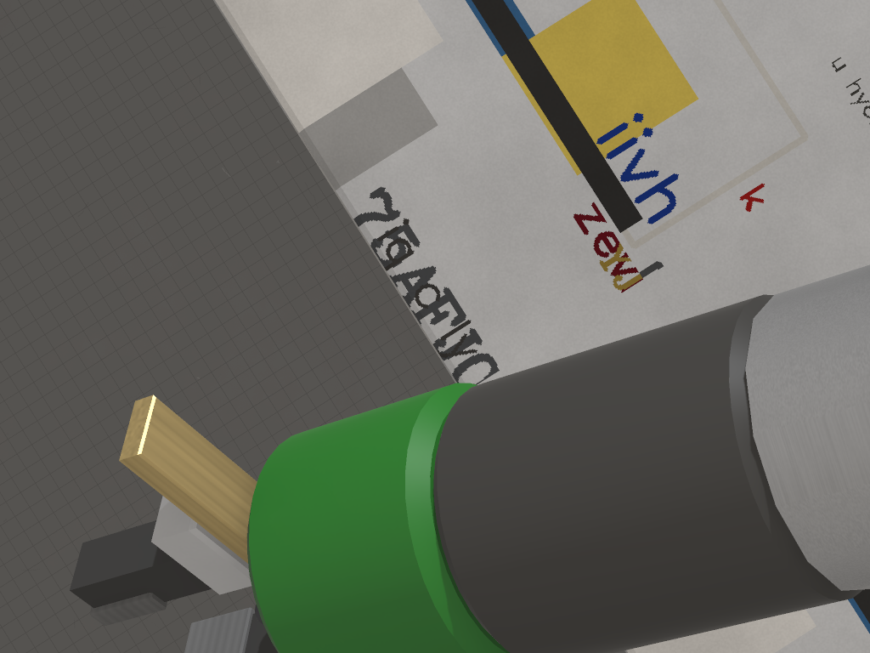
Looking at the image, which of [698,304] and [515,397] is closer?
[515,397]

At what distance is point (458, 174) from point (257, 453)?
0.931 m

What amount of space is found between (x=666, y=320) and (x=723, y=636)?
9.7 cm

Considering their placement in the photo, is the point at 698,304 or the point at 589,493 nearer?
the point at 589,493

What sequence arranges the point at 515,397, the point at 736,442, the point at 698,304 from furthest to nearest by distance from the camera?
the point at 698,304
the point at 515,397
the point at 736,442

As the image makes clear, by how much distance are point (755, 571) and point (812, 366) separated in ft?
0.132

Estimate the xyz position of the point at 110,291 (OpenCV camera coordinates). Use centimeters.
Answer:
(-23.3, -2.5, 159.4)

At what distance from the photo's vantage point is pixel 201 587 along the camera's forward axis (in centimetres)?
48.1

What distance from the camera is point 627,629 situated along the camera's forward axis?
1.395 ft

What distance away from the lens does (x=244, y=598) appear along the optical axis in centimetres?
158.4

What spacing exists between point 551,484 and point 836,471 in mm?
57

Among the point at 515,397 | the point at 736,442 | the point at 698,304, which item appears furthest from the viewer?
the point at 698,304

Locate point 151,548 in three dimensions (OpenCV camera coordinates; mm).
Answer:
(-61, 48, 481)

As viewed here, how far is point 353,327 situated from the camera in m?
1.592

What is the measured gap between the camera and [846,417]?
0.386 metres

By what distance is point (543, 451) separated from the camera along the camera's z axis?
0.420 m

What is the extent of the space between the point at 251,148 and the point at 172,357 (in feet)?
0.528

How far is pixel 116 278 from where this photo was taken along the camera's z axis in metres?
1.594

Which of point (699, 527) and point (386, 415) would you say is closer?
point (699, 527)

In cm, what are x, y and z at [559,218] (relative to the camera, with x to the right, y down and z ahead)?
(3.8, -3.3, 67.7)

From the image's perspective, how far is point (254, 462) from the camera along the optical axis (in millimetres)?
1588

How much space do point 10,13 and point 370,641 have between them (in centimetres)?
123.1

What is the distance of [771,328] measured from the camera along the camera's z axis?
40.4 cm
